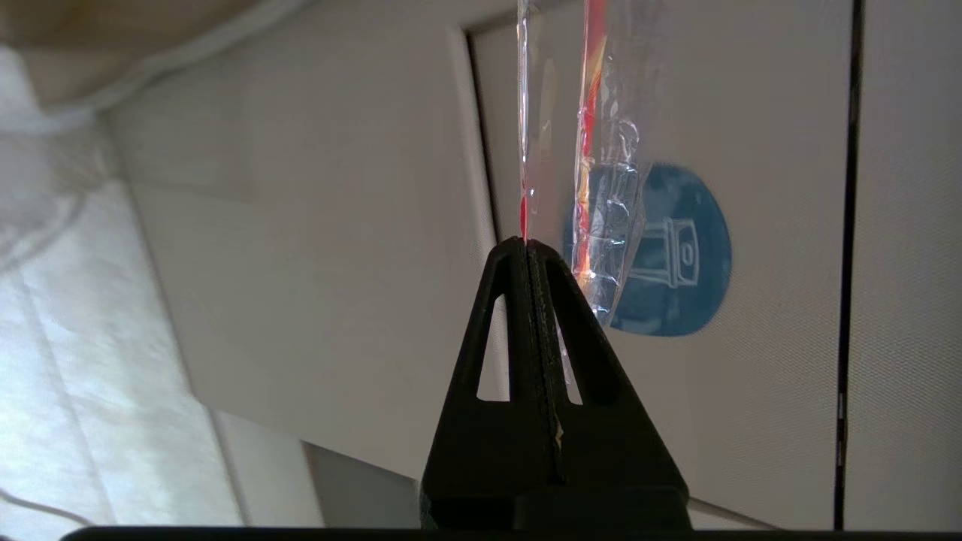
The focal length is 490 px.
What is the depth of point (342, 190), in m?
0.382
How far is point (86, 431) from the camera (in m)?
0.609
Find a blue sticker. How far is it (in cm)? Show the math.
Position in the image: (676, 284)
Edge pixels: (638, 245), (730, 267)
Span in pixels = √((730 − 638)² + (267 − 245)²) = 95 px
Actual span ≈ 4.7 cm
Depth = focal length × actual span ÷ span in pixels = 490 × 4.7 ÷ 95 = 24.2 cm
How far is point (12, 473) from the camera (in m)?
0.559
